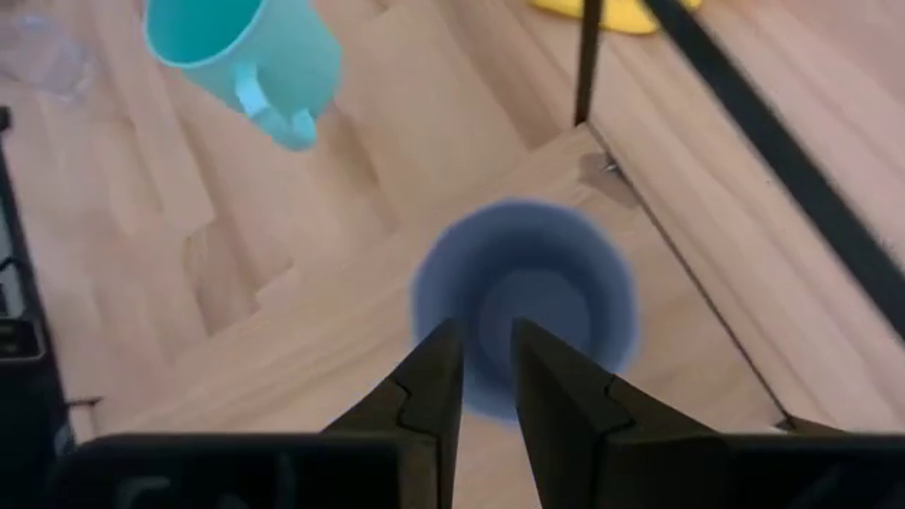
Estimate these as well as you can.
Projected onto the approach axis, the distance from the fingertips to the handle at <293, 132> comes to 0.193 m.
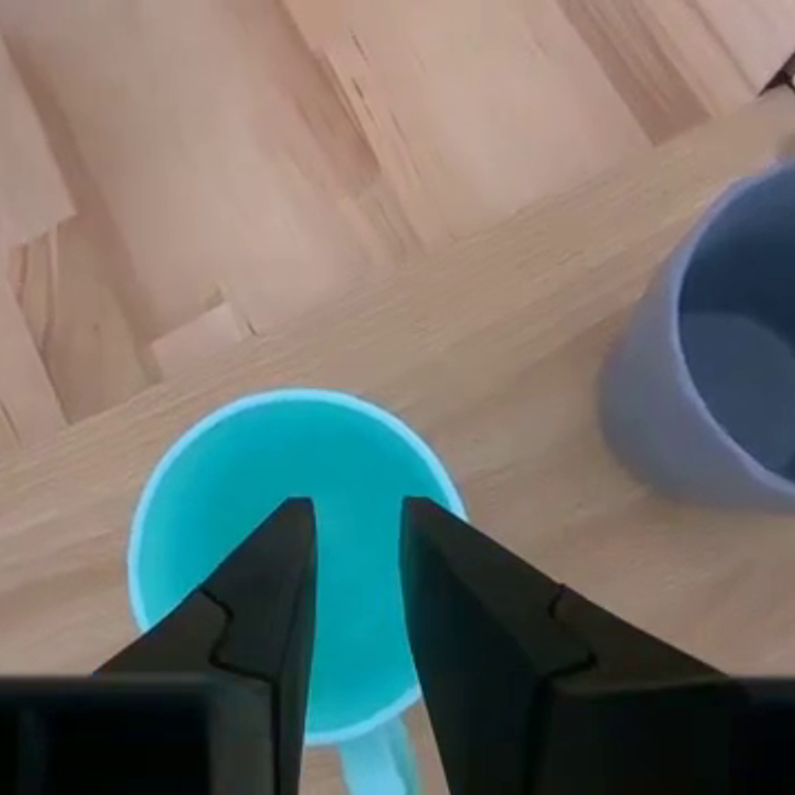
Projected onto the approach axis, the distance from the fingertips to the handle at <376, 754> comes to 0.038 m.
